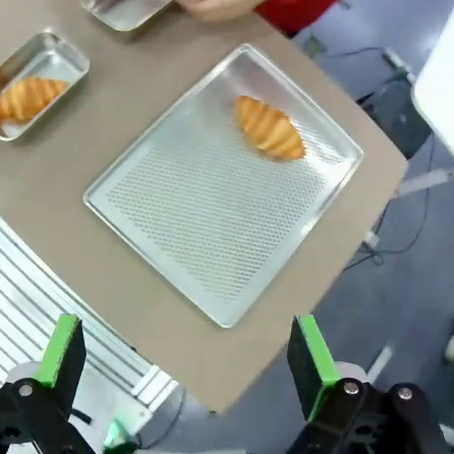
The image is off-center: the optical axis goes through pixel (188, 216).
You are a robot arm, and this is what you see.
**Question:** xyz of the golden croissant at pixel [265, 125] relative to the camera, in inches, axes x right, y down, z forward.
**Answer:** (4.8, -5.7, 22.4)

